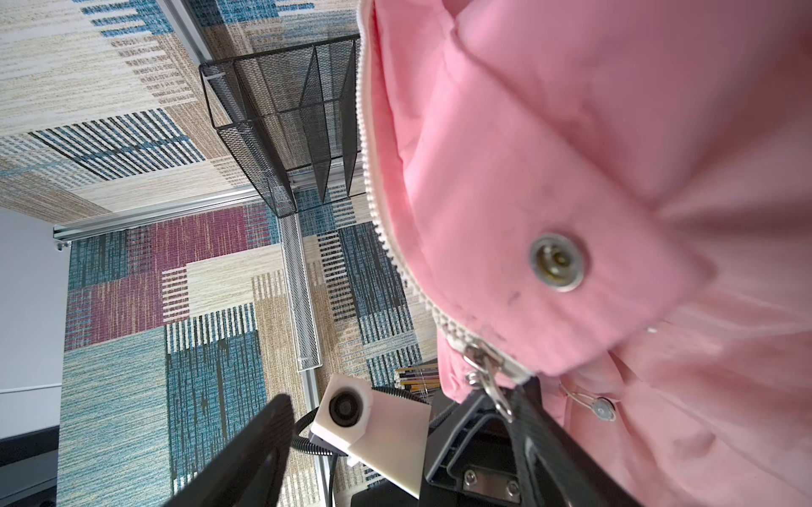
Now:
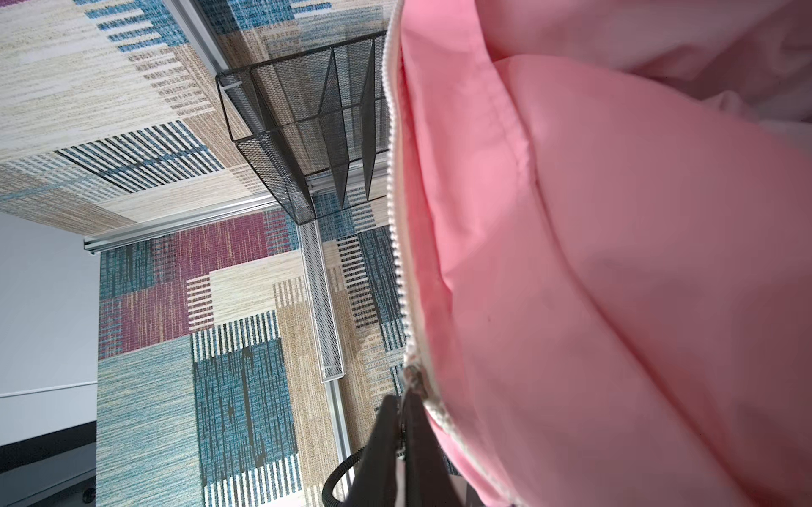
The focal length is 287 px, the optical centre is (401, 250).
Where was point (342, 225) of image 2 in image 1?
[323, 221]
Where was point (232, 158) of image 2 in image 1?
[214, 149]
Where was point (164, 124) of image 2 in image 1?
[145, 112]
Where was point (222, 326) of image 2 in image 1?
[198, 318]
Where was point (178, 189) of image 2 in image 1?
[156, 179]
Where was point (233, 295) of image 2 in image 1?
[210, 288]
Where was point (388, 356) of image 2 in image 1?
[365, 349]
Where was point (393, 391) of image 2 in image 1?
[370, 382]
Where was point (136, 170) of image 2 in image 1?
[114, 157]
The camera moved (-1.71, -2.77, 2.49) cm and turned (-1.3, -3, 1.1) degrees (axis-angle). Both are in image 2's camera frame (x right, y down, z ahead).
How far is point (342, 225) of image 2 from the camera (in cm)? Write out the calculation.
Same point in image 1: (323, 221)
Lens distortion: small
Corrected for the turn = (323, 221) rotated by (1.3, 3, -1.1) degrees = (338, 216)
Disparity in y = 216 - 225 = -9 px, too small to triangulate
Depth by eye ≈ 83.1 cm
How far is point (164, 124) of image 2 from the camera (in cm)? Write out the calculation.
Same point in image 1: (145, 112)
Lens distortion: small
Corrected for the turn = (145, 112) rotated by (1.3, 3, -1.1) degrees = (166, 115)
Disparity in y = 115 - 124 = -9 px, too small to triangulate
Depth by eye ≈ 53.3 cm
